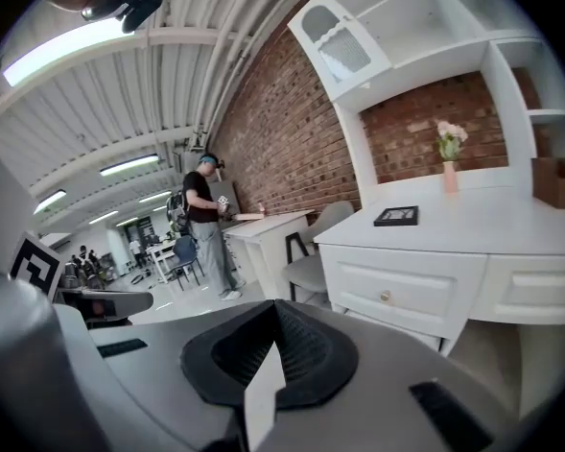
### Please tell me the depth of the knob at pixel (x=386, y=295) as seen from the camera. Measure in feet. Leave out the unit.
0.9

### How much distance separates the camera from pixel (x=259, y=199) in feet? Leave out the unit.
6.3

### camera to pixel (x=202, y=279) distance pls
Measure in feet. Leave out the unit.
7.1

### Given 10 feet, is pixel (x=258, y=115) nearer the camera than that? True or false?
true

